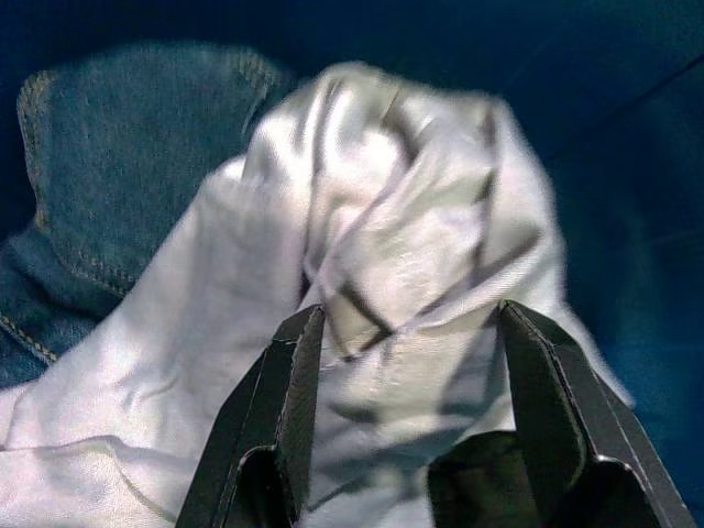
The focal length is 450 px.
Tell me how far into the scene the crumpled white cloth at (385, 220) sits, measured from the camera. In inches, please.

4.3 inches

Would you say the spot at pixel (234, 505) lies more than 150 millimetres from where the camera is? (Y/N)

N

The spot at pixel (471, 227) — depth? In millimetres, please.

116 millimetres

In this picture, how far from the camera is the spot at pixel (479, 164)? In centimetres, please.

11.9 centimetres

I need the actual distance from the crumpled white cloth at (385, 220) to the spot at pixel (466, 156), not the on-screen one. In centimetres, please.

2.9 centimetres

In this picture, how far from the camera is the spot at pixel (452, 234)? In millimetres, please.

114 millimetres

